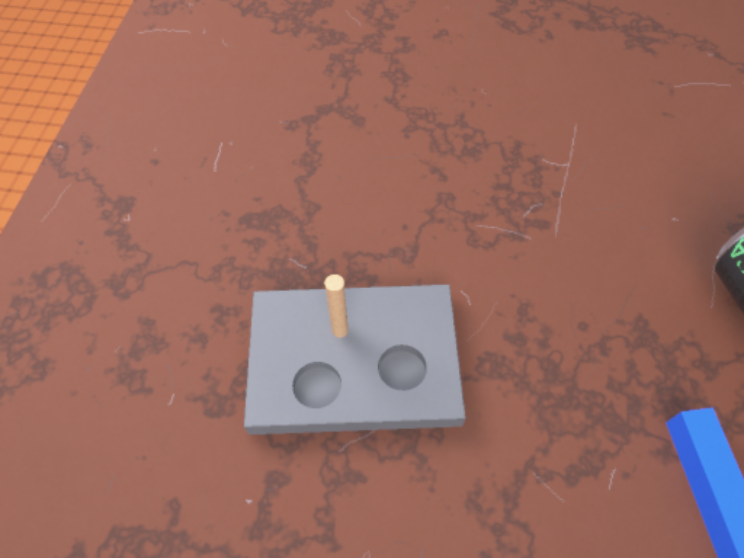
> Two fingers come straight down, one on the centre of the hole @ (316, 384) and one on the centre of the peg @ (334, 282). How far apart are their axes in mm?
approx. 30mm
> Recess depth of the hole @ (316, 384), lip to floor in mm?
approx. 7mm
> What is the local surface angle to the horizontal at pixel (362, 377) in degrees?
approx. 0 deg
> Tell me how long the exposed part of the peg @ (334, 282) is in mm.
approx. 46mm
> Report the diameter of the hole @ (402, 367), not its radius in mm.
approx. 23mm
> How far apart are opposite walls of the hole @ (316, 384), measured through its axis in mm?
approx. 23mm
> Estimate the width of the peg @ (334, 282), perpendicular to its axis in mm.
approx. 8mm
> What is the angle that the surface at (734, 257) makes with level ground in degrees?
approx. 84 deg
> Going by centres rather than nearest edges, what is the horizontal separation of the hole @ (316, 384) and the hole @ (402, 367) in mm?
approx. 41mm
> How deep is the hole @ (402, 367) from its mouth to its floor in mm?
approx. 8mm
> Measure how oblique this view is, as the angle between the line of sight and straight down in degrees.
approx. 30 deg
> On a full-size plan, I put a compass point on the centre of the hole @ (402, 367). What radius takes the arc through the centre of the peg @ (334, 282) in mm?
approx. 35mm
